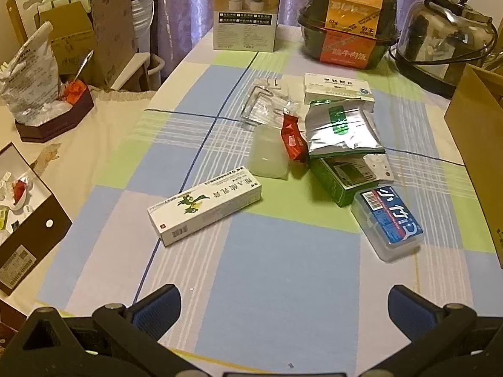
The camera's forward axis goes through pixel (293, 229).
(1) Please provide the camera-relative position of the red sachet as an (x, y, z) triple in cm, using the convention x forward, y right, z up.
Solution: (38.9, 1.0, 8.8)
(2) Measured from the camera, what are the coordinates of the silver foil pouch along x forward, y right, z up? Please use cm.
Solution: (34.6, 6.3, 9.3)
